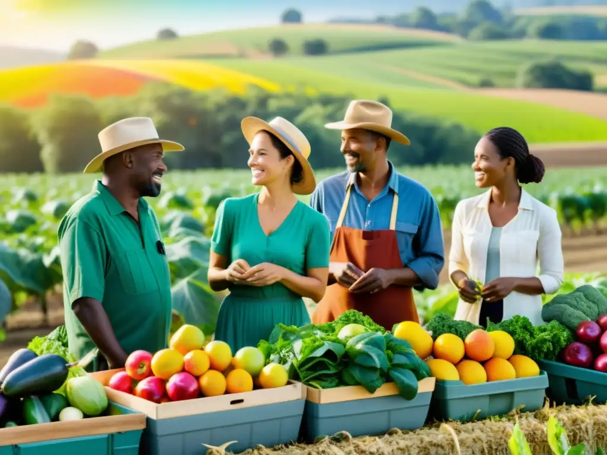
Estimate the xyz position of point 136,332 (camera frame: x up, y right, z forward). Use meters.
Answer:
(-0.46, -0.74, 3.78)

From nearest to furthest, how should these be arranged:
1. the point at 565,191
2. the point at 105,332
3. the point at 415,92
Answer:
the point at 105,332 < the point at 565,191 < the point at 415,92

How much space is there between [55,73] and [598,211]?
95.9 feet

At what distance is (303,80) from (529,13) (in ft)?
44.8

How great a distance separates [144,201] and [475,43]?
152ft

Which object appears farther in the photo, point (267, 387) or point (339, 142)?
point (339, 142)

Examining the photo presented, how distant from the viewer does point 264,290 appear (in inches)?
154

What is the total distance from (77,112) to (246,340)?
119 feet

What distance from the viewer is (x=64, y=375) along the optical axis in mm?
2896

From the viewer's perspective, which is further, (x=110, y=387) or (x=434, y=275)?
(x=434, y=275)

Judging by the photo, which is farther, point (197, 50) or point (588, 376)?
point (197, 50)

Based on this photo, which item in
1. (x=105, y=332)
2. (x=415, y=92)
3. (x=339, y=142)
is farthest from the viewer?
(x=415, y=92)

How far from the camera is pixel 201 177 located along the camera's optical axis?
29.7 metres

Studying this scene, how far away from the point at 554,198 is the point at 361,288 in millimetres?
16334

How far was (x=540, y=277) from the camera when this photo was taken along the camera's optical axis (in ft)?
14.2

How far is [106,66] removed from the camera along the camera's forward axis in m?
41.5

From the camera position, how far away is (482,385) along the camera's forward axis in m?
3.44

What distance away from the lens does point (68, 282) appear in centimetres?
354

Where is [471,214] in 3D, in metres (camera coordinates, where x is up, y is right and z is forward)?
(0.07, 0.88, 4.48)

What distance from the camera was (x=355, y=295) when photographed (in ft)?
14.5

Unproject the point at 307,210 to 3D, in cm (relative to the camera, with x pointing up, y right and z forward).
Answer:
(8, 2, 390)

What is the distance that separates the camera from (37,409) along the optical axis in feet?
9.16

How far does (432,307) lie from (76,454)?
5.86 metres
